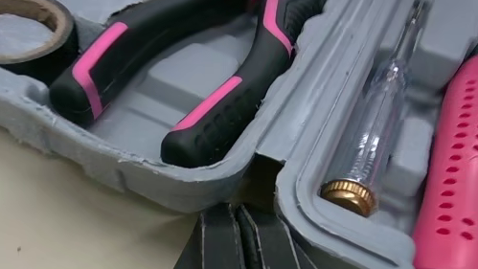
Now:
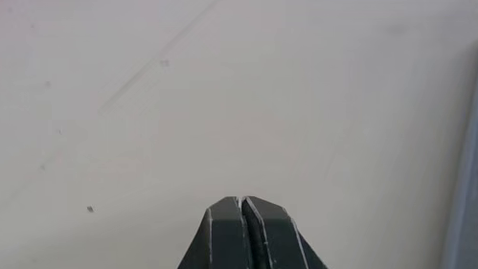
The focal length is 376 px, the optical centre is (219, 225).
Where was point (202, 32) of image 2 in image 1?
out of view
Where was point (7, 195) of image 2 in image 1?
out of view
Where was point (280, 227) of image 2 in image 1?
on the gripper
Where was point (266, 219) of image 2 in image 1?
on the gripper
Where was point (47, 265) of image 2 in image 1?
out of view
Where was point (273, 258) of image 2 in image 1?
on the gripper
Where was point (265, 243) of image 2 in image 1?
on the gripper
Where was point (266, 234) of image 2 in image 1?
on the gripper
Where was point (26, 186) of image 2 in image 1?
out of view
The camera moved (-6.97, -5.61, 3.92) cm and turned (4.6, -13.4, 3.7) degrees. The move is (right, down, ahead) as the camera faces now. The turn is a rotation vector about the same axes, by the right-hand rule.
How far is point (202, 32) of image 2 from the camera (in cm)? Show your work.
In image 1: out of view, so can't triangulate
Estimated depth ≈ 24.3 cm
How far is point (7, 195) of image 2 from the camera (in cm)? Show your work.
In image 1: out of view, so can't triangulate
Estimated depth ≈ 16.9 cm
